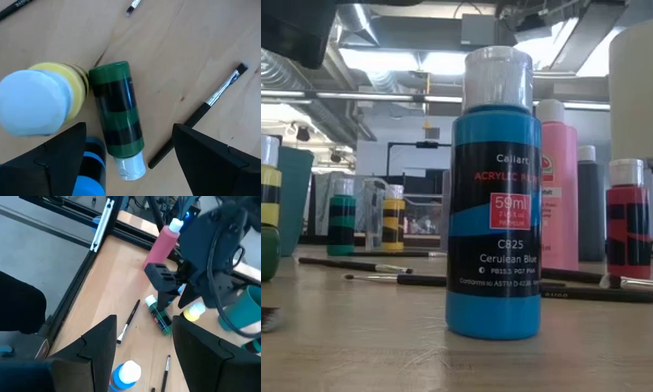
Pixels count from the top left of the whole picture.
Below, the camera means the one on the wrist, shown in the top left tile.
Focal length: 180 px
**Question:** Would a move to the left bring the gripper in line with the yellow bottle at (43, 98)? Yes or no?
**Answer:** yes

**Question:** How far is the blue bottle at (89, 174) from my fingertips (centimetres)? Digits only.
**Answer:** 3.8

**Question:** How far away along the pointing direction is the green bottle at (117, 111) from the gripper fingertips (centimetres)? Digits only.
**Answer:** 2.9

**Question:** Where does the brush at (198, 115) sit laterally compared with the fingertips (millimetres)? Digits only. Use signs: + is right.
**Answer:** 72

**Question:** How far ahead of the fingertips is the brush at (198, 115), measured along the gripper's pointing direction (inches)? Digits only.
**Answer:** 2.2

